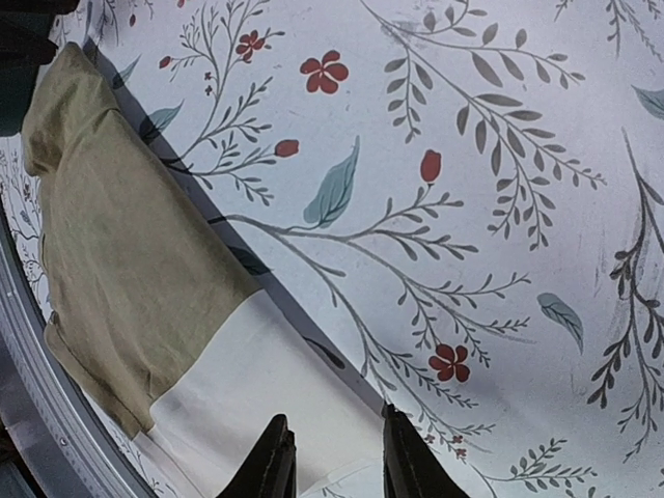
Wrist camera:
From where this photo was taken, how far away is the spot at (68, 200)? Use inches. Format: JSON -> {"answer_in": 6}
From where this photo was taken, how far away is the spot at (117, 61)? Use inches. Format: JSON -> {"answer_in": 6}
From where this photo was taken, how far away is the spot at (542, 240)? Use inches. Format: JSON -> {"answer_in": 4}
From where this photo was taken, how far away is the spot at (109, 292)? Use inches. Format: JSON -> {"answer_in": 6}
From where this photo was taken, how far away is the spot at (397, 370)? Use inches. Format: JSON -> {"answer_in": 4}
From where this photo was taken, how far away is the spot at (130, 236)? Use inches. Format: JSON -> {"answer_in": 6}
